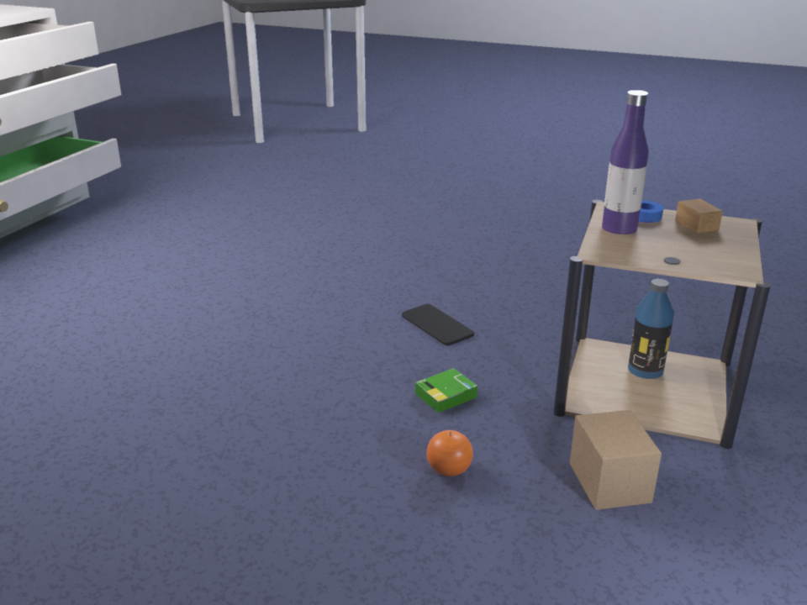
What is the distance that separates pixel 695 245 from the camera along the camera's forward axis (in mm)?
1338

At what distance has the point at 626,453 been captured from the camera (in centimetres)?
118.3

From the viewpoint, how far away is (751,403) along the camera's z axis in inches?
57.43

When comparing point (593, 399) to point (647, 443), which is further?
point (593, 399)

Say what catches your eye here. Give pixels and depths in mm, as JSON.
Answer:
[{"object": "box", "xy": [614, 459], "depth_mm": 1174}]

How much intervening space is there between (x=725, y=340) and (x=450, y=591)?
0.79 m

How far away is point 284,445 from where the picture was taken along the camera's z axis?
1.35 metres

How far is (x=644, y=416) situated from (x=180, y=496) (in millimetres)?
780

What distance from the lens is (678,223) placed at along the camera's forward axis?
142.1 cm

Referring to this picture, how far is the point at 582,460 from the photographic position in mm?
1249

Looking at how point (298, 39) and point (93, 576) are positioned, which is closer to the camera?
point (93, 576)

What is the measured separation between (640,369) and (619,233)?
0.937 ft

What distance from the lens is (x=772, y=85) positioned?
3636 millimetres

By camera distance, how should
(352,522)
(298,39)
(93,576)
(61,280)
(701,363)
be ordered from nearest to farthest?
(93,576)
(352,522)
(701,363)
(61,280)
(298,39)

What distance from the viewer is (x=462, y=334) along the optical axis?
5.433ft

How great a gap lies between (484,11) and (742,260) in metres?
3.52

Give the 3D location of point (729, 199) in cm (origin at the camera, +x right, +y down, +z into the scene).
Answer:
(94.3, -29.8, 236.7)

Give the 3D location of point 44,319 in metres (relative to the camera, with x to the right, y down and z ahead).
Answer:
(-0.756, 0.036, 1.724)
